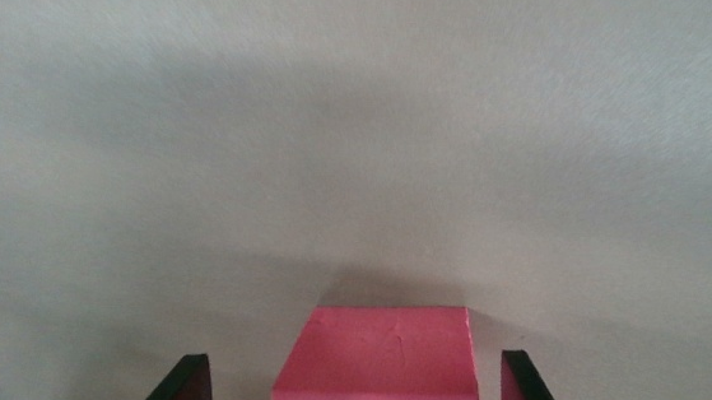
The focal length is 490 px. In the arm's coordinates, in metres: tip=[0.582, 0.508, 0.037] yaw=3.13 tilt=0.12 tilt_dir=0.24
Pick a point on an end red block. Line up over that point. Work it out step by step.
End red block: pixel (375, 384)
Where the gripper would land: (356, 361)
Error right in the image ≈ 0.010 m
Error up in the image ≈ 0.006 m (measured in the arm's xy plane; from this camera angle, the point appears below the landing spot)
Image right, in the arm's axes = (cos(yaw), sin(yaw)) = (cos(3.13), sin(3.13)) = (-1.000, 0.012)
Image up, in the arm's axes = (-sin(yaw), cos(yaw)) = (-0.012, -1.000)
Move = error right × image right + error up × image up = 0.010 × (-1.000, 0.012) + 0.006 × (-0.012, -1.000) = (-0.010, -0.006) m
Goal = tip + move = (0.582, 0.508) + (-0.010, -0.006) = (0.572, 0.502) m
Distance to move = √((-0.010)² + (-0.006)²) = 0.012 m
Lined up already (within 0.02 m)? 0.012 < 0.02, so yes
